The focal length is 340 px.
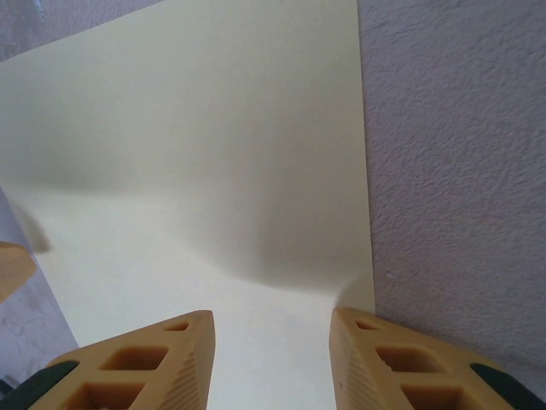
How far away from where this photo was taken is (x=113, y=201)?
127 mm

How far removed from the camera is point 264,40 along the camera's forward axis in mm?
71

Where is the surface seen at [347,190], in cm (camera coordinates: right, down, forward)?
(1.7, -0.3, 7.5)

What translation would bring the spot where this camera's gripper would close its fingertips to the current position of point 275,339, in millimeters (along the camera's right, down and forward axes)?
(1, 11, 16)

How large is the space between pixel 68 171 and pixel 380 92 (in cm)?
12.6

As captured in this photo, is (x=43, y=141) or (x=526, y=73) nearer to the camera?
(x=526, y=73)

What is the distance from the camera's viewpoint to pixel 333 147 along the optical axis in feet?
0.24

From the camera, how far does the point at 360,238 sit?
0.08 meters

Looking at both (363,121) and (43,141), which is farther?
(43,141)

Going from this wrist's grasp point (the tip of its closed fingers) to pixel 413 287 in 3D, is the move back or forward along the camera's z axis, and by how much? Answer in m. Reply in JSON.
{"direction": "back", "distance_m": 0.017}

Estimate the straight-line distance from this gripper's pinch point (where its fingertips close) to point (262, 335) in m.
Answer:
0.02

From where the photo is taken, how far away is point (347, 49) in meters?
0.06

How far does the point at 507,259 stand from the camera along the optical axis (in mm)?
64

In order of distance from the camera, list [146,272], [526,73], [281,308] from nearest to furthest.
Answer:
[526,73] < [281,308] < [146,272]

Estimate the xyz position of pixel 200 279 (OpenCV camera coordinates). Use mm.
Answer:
(-25, 27, 119)

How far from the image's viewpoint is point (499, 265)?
0.213 feet

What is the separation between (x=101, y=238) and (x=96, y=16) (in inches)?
3.46

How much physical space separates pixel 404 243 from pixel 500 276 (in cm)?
1.9

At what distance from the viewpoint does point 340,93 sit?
68mm

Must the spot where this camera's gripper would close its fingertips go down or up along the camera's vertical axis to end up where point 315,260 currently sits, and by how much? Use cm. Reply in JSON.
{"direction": "up", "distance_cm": 1.9}

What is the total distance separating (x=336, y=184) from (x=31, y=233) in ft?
0.61

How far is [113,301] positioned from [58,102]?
9.6 cm

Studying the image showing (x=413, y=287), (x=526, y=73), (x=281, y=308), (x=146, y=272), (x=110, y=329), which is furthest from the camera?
(x=110, y=329)

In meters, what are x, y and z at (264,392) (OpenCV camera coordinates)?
(-0.002, 0.072, 0.127)

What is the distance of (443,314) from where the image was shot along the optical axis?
7.5 centimetres

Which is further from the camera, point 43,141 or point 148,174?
point 43,141

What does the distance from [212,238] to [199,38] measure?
0.06 meters
